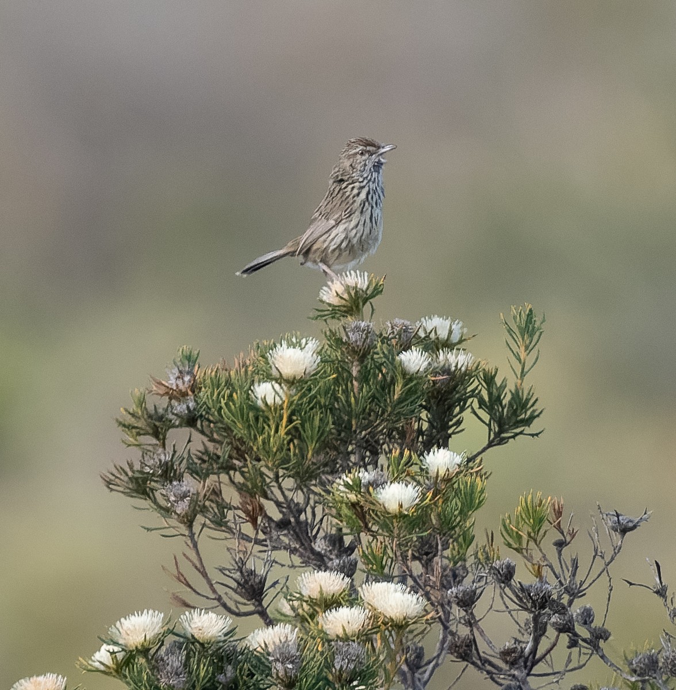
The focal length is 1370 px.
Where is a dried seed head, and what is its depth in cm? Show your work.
Pixel: (623, 521)
Edges: (605, 521), (649, 518)
Apparent span = √((649 - 605)² + (521 - 518)²) = 44 px
Real span ≈ 3.5 cm
Distance = focal length × real span / apparent span = 1370 × 3.5 / 44 = 109.0 cm
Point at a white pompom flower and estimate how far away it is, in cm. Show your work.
Pixel: (393, 601)
Edges: (359, 589), (423, 612)
Apparent span = √((423 - 359)² + (612 - 589)²) = 68 px
Real span ≈ 5.0 cm
Distance = focal length × real span / apparent span = 1370 × 5.0 / 68 = 100.7 cm
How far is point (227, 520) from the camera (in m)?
1.13
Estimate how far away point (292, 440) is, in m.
1.11
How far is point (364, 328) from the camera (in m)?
1.12
